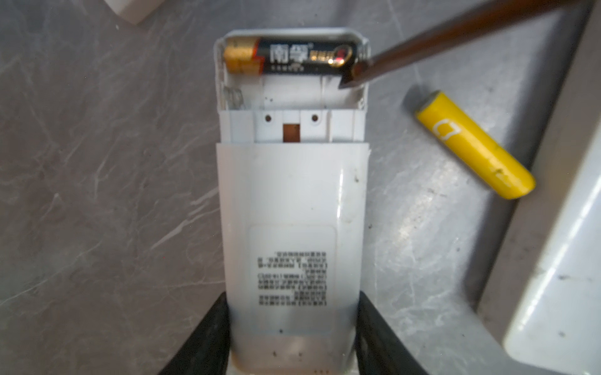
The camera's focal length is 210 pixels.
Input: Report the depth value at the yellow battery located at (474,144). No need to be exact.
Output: About 7 cm from the camera.
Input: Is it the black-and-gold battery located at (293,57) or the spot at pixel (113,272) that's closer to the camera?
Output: The black-and-gold battery located at (293,57) is closer to the camera.
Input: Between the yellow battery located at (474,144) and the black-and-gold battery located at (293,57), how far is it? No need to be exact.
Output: Just about 6 cm.
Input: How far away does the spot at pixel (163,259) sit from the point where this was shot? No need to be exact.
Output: About 12 cm.
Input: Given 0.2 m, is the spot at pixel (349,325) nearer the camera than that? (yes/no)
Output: yes
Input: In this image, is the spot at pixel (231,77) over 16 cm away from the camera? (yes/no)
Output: no
